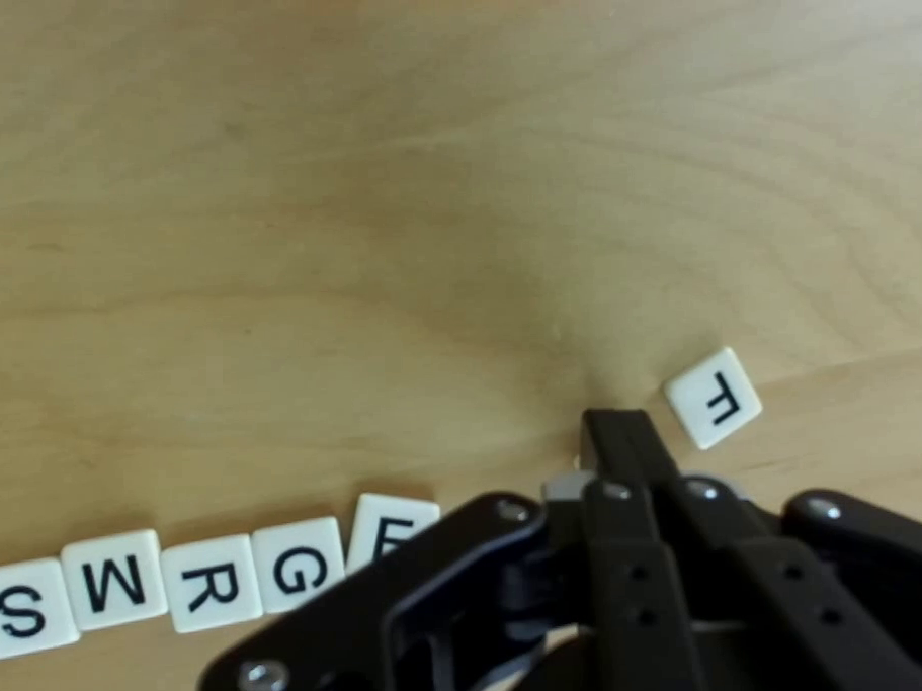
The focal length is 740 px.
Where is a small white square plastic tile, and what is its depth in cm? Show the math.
Pixel: (210, 570)
Edge pixels: (166, 592), (255, 575)
Apparent span = √((255 − 166)² + (592 − 575)²) = 91 px
Physical span ≈ 1.9 cm
Distance = focal length × physical span ÷ apparent span = 740 × 1.9 ÷ 91 = 15.5 cm
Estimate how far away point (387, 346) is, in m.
0.165
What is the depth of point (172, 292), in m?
0.155
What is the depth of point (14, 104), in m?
0.145
